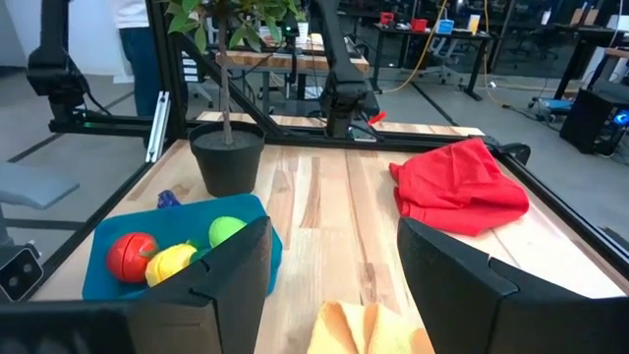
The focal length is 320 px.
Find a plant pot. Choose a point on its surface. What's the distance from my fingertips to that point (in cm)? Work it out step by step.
Where the fingertips would meet: at (342, 230), depth ≈ 10.9 cm
Plant pot: at (228, 162), depth ≈ 47.6 cm
Ahead = object depth - fingertip depth = 47.6 - 10.9 = 36.7 cm
Right of the fingertips ≈ -13.4 cm
Down from the fingertips ≈ -3.8 cm
Distance = √(ahead² + right² + down²) = √(36.7² + (-13.4)² + (-3.8)²) = 39.3 cm
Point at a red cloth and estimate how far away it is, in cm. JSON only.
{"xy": [455, 193], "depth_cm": 54.3}
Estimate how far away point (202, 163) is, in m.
0.489
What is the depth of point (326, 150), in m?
0.703
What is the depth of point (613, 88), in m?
2.948
